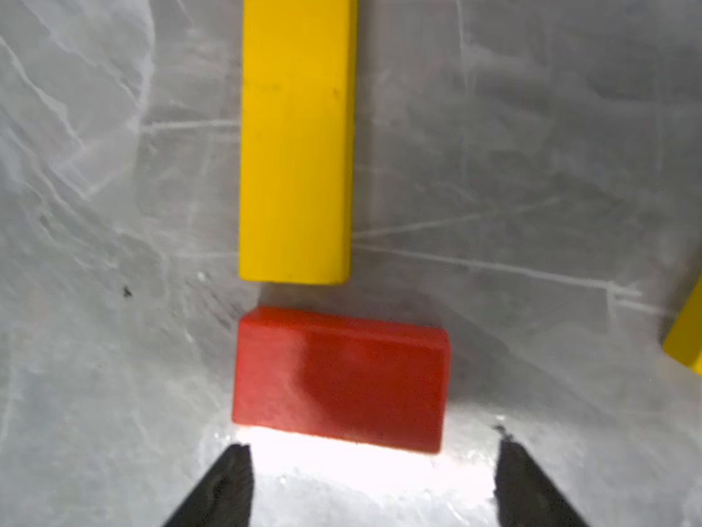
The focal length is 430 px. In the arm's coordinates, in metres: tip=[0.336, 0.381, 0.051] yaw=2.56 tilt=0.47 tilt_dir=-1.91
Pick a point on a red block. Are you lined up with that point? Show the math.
Red block: at (340, 378)
Going straight down, the gripper lands at: (366, 425)
Offset right in the picture ~ -0.007 m
Offset up in the picture ~ 0.012 m
Picture right, in the arm's axes = (cos(yaw), sin(yaw)) = (cos(2.56), sin(2.56)) = (-0.836, 0.549)
Picture up, in the arm's axes = (-sin(yaw), cos(yaw)) = (-0.549, -0.836)
Move = offset right * picture right + offset up * picture up = -0.007 * (-0.836, 0.549) + 0.012 * (-0.549, -0.836) = (-0.001, -0.014) m
New position = tip + move = (0.336, 0.381) + (-0.001, -0.014) = (0.335, 0.367) m
Length of the move = sqrt((-0.001)**2 + (-0.014)**2) = 0.014 m
Lined up (within 0.02 m)? 0.014 < 0.02, so yes
